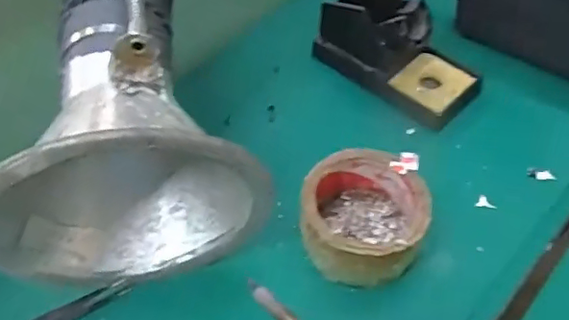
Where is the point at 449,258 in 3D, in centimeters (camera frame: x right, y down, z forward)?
(12.2, 7.2, 41.6)

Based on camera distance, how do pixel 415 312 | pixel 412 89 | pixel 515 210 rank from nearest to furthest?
pixel 415 312, pixel 515 210, pixel 412 89

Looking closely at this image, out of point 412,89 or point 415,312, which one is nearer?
point 415,312

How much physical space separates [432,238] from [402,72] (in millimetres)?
165

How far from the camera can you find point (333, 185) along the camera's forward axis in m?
0.438

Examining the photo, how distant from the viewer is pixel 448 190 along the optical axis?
17.87 inches

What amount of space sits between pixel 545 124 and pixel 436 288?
188 mm

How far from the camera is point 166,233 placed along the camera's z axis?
1.334 feet

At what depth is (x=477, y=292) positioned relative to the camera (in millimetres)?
398

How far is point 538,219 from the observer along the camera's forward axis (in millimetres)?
432

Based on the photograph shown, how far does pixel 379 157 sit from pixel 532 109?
0.179m

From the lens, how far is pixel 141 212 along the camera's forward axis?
0.411 metres

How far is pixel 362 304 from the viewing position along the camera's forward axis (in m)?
0.399

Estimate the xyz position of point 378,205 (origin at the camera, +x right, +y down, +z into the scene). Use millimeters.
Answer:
(73, 35, 442)

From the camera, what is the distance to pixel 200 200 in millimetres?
402

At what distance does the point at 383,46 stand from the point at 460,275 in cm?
20.9

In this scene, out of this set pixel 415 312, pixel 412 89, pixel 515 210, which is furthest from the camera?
pixel 412 89

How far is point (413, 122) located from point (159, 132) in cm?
28.3

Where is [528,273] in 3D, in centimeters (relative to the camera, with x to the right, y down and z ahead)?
(17.7, 8.2, 40.9)

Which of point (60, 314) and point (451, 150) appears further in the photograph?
point (451, 150)

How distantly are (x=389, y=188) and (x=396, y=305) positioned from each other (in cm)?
8.9

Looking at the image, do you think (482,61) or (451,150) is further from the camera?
(482,61)

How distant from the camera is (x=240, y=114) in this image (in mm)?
510
